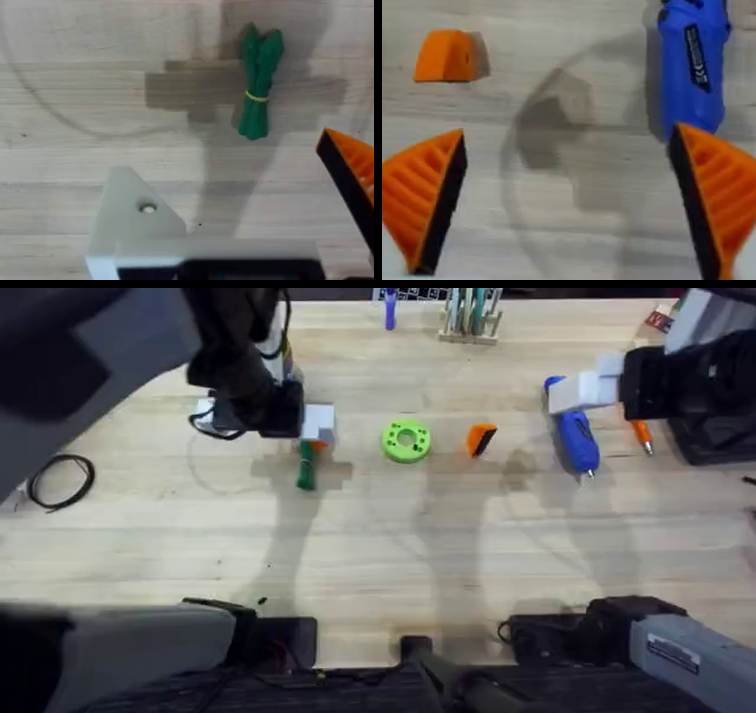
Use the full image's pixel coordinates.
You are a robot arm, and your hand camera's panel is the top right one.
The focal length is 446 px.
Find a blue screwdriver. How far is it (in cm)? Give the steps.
Location: (692, 13)
Opposite edges: (657, 23), (729, 22)
Span in pixels = sqrt((729 - 657)^2 + (23 - 22)^2) = 72 px
Physical span: about 5.3 cm
Depth = focal length * physical span / span in pixels = 446 * 5.3 / 72 = 32.8 cm
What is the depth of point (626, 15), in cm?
37.1
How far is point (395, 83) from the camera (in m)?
0.385
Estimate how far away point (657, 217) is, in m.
0.382
